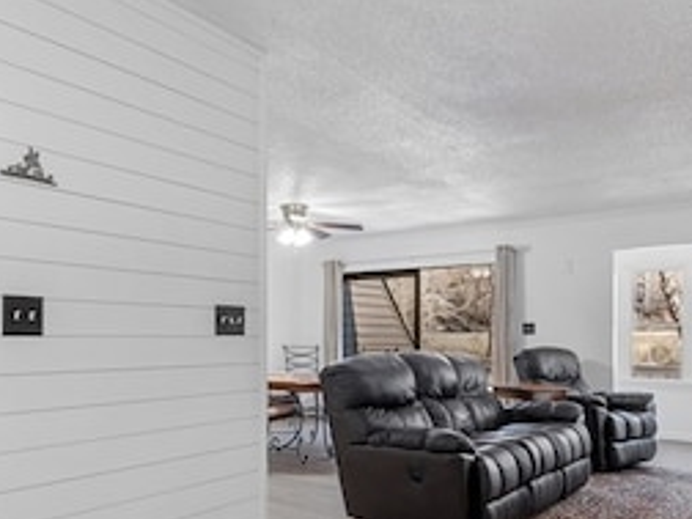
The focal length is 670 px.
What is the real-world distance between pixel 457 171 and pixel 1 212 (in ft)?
13.7

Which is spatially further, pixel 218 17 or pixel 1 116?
pixel 218 17

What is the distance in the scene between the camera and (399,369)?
14.5ft

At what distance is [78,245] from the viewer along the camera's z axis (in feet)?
7.28

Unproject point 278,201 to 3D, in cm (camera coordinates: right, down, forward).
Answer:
(-72, -52, 679)

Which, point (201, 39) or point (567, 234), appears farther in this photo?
point (567, 234)

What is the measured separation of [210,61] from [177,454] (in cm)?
162

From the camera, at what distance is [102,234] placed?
7.57 feet

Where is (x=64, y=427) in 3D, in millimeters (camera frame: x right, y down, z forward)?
(-943, 567, 2098)

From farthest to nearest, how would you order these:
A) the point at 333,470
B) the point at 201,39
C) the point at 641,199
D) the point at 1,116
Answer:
the point at 641,199 → the point at 333,470 → the point at 201,39 → the point at 1,116

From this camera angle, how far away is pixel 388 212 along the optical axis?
24.4ft

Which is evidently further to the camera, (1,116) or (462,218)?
(462,218)

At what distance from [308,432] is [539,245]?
3.42 m

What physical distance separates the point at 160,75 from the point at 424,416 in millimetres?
2799

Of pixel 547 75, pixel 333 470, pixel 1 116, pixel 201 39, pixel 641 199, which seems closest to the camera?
pixel 1 116

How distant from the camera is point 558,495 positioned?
4323mm

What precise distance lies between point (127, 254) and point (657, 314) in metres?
6.61

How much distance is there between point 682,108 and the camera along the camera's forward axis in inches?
166

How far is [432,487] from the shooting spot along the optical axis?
354cm

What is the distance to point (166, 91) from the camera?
263cm

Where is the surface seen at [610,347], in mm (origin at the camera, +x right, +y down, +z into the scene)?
(2808, 1014, 7383)

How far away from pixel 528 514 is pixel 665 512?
1.00 m

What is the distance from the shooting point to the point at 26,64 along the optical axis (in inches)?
83.5
